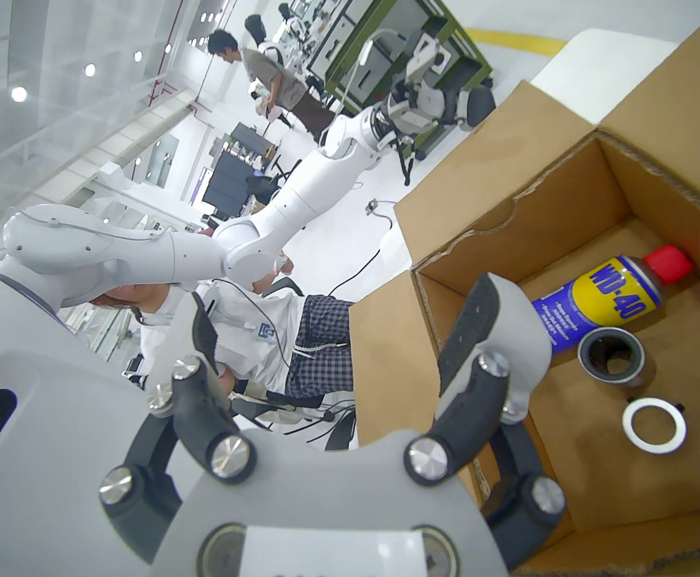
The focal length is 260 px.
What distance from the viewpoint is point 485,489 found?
7.86 inches

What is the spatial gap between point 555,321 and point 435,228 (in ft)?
0.58

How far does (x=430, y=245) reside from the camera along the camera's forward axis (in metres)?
0.34

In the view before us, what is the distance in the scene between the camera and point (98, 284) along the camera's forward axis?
0.37 metres

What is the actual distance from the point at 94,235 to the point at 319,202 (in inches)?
13.07

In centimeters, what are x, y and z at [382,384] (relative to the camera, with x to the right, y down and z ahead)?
(5.1, 12.5, 30.9)

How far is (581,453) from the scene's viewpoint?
253 millimetres

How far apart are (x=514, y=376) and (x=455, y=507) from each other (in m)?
0.04

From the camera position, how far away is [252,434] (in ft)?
0.21

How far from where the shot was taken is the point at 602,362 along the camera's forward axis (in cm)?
24.7

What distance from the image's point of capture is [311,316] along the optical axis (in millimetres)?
967

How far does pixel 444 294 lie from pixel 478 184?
14.9 cm

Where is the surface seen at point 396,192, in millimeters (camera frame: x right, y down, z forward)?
(403, -624, 1837)

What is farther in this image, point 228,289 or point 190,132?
point 190,132

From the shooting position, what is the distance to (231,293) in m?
0.90

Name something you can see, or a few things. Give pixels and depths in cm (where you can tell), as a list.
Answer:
- grey tape roll [611, 358]: 25.0 cm
- white ring [655, 425]

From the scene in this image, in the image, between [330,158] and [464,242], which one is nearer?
[464,242]

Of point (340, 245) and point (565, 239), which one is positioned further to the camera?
point (340, 245)
